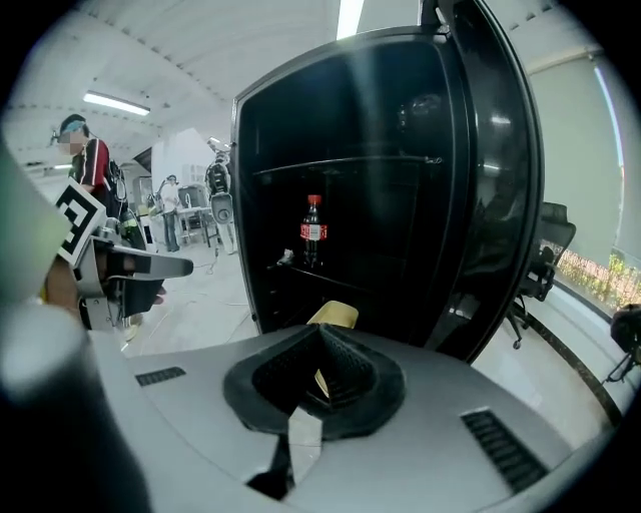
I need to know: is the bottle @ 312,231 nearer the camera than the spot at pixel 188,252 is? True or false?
True

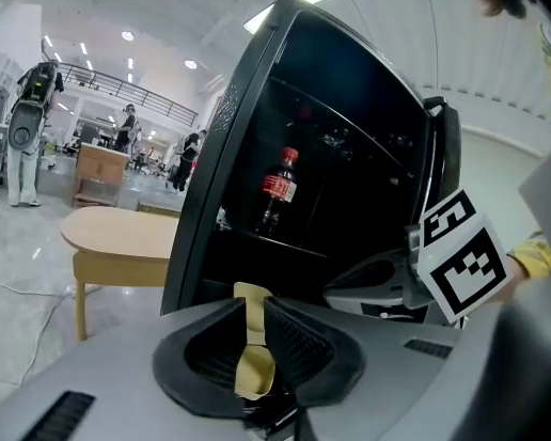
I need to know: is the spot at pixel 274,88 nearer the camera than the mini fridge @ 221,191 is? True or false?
False

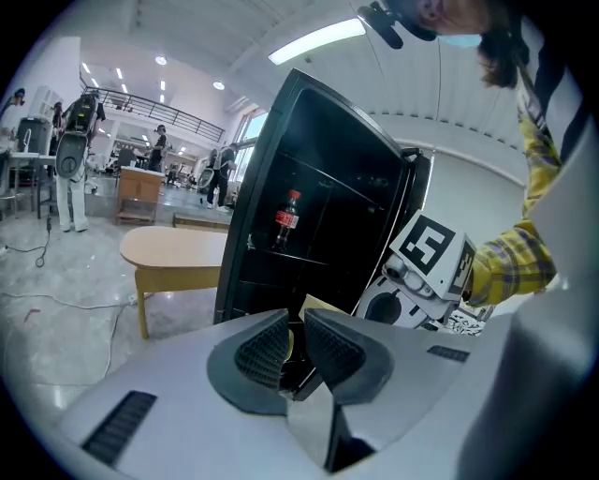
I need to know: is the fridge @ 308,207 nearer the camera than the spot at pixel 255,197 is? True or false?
False

